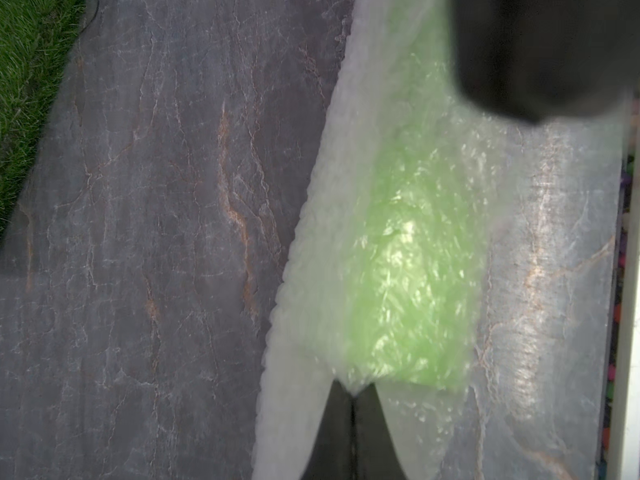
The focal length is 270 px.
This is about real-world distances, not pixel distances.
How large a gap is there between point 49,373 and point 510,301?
1.388ft

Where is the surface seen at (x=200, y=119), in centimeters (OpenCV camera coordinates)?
(-10.8, -10.4, 26.2)

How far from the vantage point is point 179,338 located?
0.253 m

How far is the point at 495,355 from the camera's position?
0.546 feet

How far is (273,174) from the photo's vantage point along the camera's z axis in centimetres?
23.2

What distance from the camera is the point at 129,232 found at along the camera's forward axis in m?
0.282

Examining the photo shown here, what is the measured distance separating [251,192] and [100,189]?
0.174m

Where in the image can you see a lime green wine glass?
[409,268]

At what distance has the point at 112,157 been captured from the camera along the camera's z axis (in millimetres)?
297

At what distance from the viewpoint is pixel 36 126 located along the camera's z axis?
32.8 centimetres

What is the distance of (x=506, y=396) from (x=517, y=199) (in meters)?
0.118

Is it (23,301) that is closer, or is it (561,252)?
(561,252)

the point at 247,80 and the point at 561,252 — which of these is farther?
the point at 247,80

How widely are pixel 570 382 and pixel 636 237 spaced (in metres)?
0.092

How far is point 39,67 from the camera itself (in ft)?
1.032

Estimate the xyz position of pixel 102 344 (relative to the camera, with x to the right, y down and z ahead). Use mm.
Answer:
(-204, 93, 283)

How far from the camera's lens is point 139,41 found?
0.296m

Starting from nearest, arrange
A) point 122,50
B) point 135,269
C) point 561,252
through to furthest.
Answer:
point 561,252, point 135,269, point 122,50
